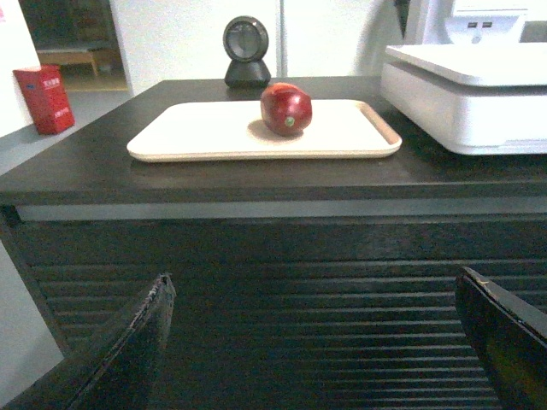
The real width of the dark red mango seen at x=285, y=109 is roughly 6 centimetres.
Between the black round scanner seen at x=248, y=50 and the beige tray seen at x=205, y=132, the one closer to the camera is the beige tray.
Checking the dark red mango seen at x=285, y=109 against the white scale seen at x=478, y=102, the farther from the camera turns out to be the dark red mango.
